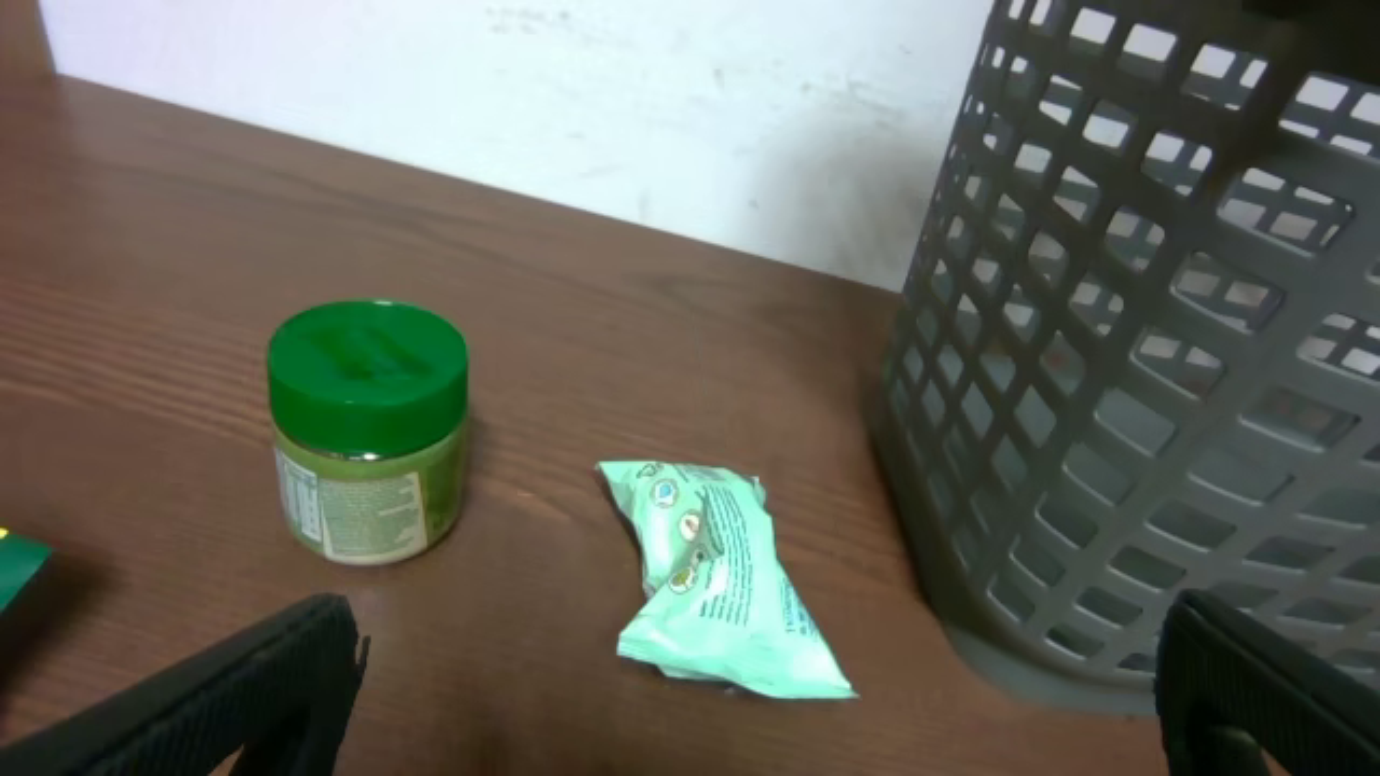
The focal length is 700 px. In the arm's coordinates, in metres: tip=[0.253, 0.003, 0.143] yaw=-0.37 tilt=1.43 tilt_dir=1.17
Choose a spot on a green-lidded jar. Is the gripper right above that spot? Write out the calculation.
Green-lidded jar: pixel (367, 356)
Going straight down, the gripper lands: below the picture
Gap right in the picture ≈ -0.100 m
Gap up in the picture ≈ 0.147 m
Picture right, in the arm's axes = (cos(yaw), sin(yaw)) = (cos(-0.37), sin(-0.37)) = (0.932, -0.362)
Picture up, in the arm's axes = (-sin(yaw), cos(yaw)) = (0.362, 0.932)
Move = gap right · picture right + gap up · picture up = -0.100 · (0.932, -0.362) + 0.147 · (0.362, 0.932) = (-0.040, 0.173) m
Goal = tip + move = (0.253, 0.003) + (-0.040, 0.173) = (0.213, 0.176) m
Length of the move = √((-0.040)² + 0.173²) = 0.178 m
Lined up (within 0.02 m)? 0.178 ≥ 0.02, so no
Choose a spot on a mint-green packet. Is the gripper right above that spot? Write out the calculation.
Mint-green packet: pixel (721, 626)
Going straight down, the gripper lands: below the picture
Gap right in the picture ≈ 0.038 m
Gap up in the picture ≈ 0.094 m
Picture right, in the arm's axes = (cos(yaw), sin(yaw)) = (cos(-0.37), sin(-0.37)) = (0.932, -0.362)
Picture up, in the arm's axes = (-sin(yaw), cos(yaw)) = (0.362, 0.932)
Move = gap right · picture right + gap up · picture up = 0.038 · (0.932, -0.362) + 0.094 · (0.362, 0.932) = (0.069, 0.074) m
Goal = tip + move = (0.253, 0.003) + (0.069, 0.074) = (0.322, 0.077) m
Length of the move = √(0.069² + 0.074²) = 0.101 m
Lined up (within 0.02 m)? 0.101 ≥ 0.02, so no
